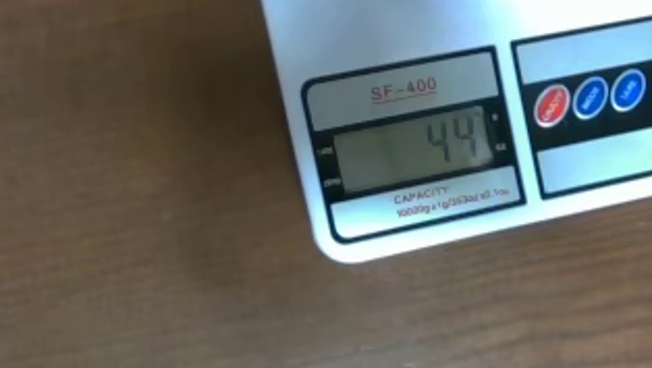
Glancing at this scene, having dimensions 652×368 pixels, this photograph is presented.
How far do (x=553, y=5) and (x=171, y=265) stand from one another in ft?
0.52

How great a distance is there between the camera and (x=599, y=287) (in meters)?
0.23

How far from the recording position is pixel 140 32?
0.829ft

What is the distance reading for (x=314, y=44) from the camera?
0.745 ft

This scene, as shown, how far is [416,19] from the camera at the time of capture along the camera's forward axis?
228 millimetres

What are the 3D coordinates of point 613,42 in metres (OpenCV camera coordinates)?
(0.100, -0.049, 0.228)

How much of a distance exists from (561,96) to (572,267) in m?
0.06

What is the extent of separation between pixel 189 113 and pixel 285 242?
0.185 ft

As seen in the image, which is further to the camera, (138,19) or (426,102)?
(138,19)

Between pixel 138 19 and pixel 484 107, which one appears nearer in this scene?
pixel 484 107

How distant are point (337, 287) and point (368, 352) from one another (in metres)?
0.03

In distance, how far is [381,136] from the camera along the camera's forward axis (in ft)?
0.74

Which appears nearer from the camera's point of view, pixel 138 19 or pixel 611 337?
pixel 611 337

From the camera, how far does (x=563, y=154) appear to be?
8.89 inches

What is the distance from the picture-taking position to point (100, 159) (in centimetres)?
24.6

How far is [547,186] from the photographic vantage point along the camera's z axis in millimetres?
226

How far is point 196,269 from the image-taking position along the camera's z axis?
23.9 cm

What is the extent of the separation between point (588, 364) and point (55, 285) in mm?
188

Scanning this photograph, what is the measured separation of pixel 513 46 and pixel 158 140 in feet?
0.42

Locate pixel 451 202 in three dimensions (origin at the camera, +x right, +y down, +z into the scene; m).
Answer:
(0.043, 0.006, 0.225)

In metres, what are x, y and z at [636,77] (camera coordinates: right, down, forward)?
(0.109, -0.037, 0.227)
